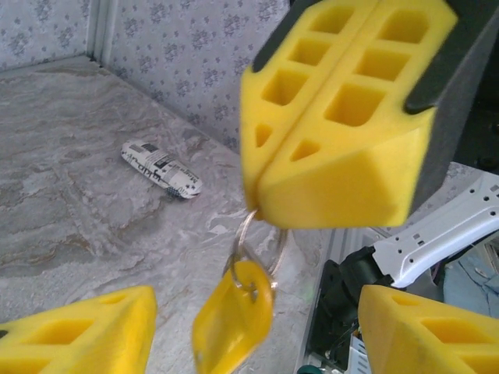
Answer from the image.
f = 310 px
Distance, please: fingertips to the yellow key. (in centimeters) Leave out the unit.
2.2
